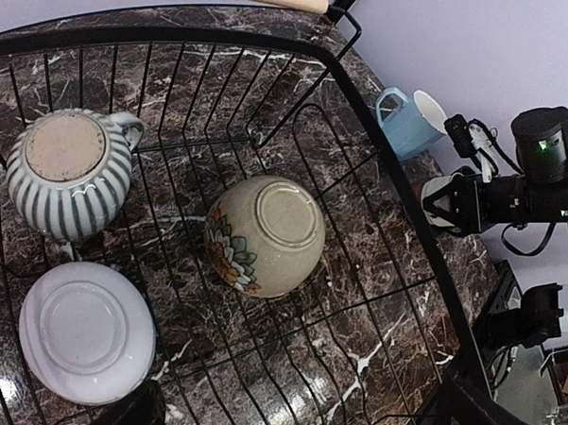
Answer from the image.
After rotating the image 180 degrees, does the grey-striped mug appear to the left of the cup?
Answer: no
Suppose a depth sensor read the grey-striped mug as exactly as far away as the cup, and the reading for the cup was accurate. Was the reading for the grey-striped mug too high or too low?
Answer: too high
If the rule is 'grab the grey-striped mug unless it is farther from the camera than the cup', should the grey-striped mug be grabbed?
Answer: yes
Is a small leftward camera yaw a good way to centre the grey-striped mug?
Answer: yes
If a rail moved the gripper sideways until it reached the cup, would it carry the gripper right or left in the camera image?
Answer: right
